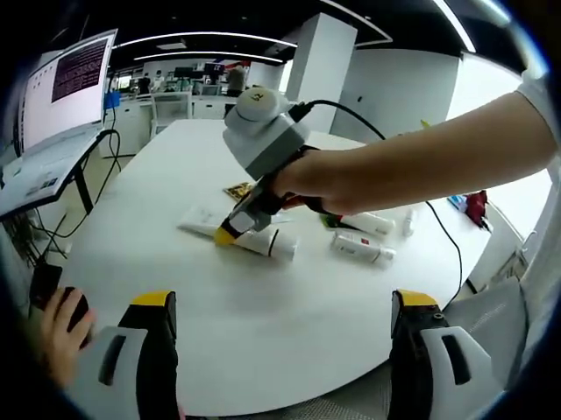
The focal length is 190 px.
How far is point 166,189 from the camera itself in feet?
1.104

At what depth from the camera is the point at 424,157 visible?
0.350ft

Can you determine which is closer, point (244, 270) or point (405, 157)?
point (405, 157)

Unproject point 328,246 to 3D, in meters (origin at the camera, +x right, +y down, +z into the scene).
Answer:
(0.076, 0.063, 0.307)

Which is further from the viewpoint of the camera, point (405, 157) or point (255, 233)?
point (255, 233)

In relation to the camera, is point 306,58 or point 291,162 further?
point 306,58

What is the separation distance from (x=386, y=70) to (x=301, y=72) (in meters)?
1.523

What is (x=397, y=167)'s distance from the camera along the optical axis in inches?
4.72

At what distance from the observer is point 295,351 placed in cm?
15.8

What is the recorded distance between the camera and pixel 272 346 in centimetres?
15.9

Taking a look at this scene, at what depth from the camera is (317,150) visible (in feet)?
0.563

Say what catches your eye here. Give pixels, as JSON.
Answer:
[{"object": "cable", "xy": [453, 242]}]

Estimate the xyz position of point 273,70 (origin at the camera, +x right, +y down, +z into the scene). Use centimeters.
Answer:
(-35.2, -487.8, 513.3)

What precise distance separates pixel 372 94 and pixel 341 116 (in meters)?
0.929

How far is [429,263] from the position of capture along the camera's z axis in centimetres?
31.3

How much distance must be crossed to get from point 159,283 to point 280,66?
709.9 cm

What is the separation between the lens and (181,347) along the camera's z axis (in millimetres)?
130

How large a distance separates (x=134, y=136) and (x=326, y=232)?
8.699 feet
